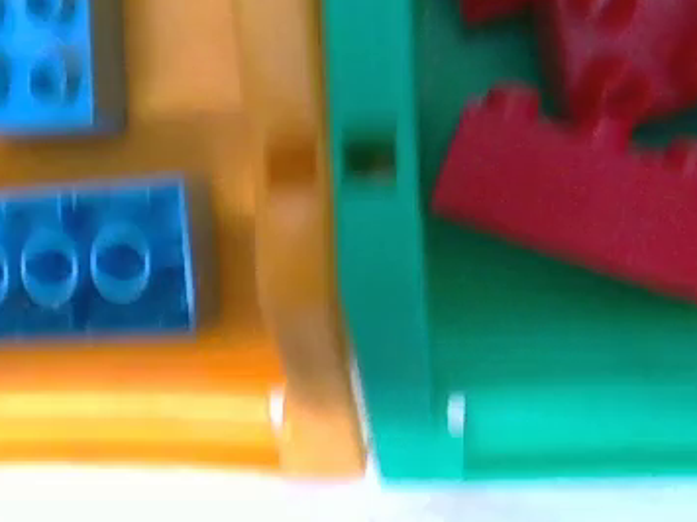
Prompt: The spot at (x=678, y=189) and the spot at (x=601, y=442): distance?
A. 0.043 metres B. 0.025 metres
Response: A

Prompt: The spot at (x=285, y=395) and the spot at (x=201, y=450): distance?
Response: 0.023 metres

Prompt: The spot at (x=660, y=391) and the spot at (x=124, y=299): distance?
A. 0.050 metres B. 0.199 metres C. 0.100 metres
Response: C

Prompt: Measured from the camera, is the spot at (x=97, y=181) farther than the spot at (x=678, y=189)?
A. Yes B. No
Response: A

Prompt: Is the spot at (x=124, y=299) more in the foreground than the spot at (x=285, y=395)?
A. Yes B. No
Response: B

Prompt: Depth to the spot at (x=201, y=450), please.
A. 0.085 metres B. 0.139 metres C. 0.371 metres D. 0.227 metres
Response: B

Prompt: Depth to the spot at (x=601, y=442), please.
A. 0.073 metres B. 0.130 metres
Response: B

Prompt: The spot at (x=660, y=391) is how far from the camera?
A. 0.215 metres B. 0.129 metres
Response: B

